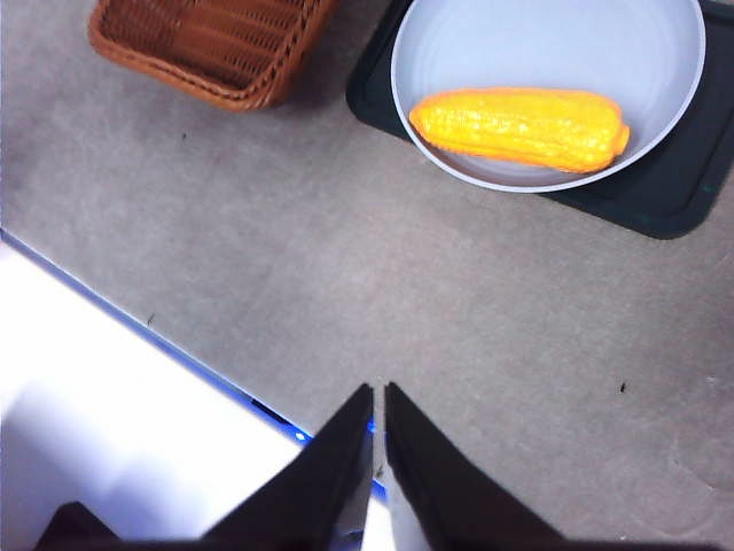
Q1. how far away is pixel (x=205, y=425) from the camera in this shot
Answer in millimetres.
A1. 384 millimetres

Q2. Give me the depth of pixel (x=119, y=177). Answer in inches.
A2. 18.2 inches

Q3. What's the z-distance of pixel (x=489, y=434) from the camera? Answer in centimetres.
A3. 33.0 centimetres

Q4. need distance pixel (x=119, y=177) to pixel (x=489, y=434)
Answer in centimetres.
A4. 37.8 centimetres

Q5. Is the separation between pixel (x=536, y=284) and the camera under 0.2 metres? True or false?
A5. false

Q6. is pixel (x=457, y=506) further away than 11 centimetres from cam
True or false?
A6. false

